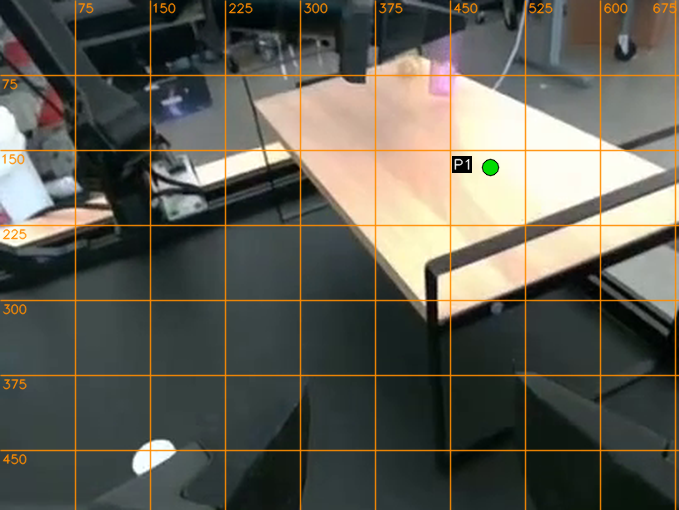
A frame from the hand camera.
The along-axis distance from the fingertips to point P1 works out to 29.8 cm.
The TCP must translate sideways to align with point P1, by 8.4 cm right.
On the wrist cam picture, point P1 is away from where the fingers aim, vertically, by 1.1 cm up.
